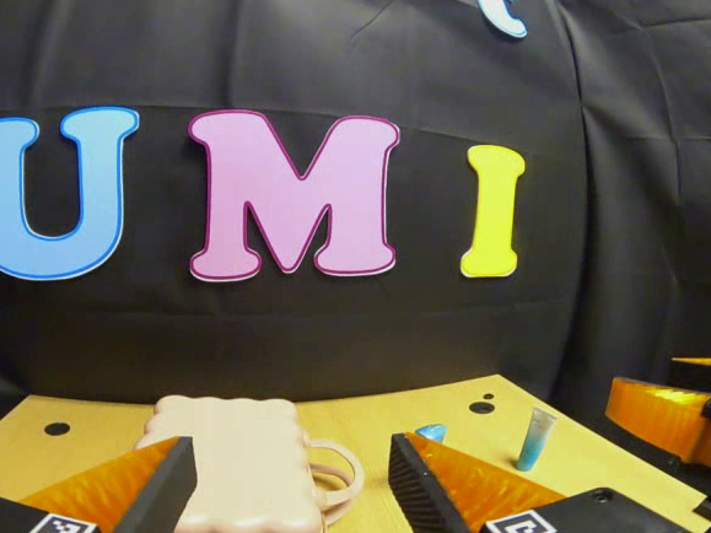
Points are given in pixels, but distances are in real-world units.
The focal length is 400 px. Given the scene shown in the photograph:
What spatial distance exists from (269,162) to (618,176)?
2.854 ft

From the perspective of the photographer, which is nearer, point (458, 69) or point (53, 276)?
point (53, 276)

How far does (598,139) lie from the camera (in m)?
0.866

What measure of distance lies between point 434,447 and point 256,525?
256 mm

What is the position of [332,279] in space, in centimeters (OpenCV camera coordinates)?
(-4.1, 2.6, 69.7)

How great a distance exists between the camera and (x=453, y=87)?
0.730 meters

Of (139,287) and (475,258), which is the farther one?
(475,258)

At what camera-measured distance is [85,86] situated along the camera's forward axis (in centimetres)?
46.5

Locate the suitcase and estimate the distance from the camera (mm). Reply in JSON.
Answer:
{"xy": [242, 482], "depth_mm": 336}

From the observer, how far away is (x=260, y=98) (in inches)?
23.06

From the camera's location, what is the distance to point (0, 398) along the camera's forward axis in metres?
0.556

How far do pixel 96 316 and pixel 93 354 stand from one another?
10.1 cm

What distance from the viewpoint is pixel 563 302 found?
917 mm

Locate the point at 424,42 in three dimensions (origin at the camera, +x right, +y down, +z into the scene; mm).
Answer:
(160, -521, 693)

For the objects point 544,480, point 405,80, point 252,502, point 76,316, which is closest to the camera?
point 252,502

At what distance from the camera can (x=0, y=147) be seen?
1.370ft

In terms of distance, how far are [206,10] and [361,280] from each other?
0.624 m

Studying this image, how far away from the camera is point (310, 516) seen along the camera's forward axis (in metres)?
0.295
